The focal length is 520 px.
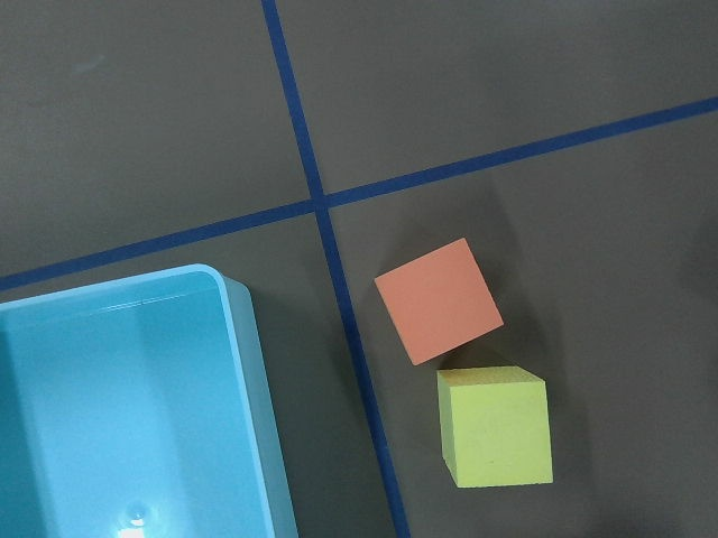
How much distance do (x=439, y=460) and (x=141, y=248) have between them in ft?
0.89

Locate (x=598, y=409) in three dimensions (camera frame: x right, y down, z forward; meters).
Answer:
(0.178, 0.103, 0.387)

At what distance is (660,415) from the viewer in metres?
0.39

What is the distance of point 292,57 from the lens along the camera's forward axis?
1.281 feet

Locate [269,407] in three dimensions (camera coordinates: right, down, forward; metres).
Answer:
(-0.064, 0.097, 0.372)

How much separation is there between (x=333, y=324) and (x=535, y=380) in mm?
146

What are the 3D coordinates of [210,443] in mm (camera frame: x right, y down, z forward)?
(-110, 128, 387)

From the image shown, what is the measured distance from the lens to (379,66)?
1.280 feet

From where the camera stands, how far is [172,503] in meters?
0.39

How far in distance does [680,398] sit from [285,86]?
1.232 feet

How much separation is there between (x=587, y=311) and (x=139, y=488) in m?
0.36

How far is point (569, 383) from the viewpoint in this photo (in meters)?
0.39

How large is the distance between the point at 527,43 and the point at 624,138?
0.333ft

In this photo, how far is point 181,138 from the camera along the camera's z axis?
390 mm

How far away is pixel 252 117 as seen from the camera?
15.35 inches

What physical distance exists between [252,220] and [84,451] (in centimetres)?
21.3

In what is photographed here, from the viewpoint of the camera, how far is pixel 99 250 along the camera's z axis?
39.0 centimetres

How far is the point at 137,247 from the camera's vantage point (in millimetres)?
390
